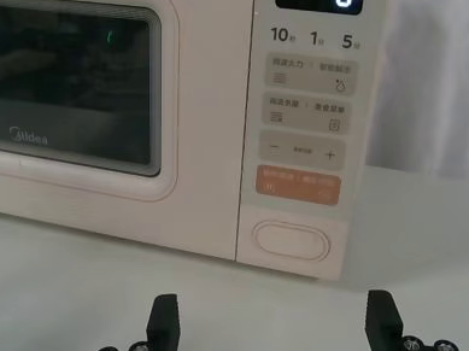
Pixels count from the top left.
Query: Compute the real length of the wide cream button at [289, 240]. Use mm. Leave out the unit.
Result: 57
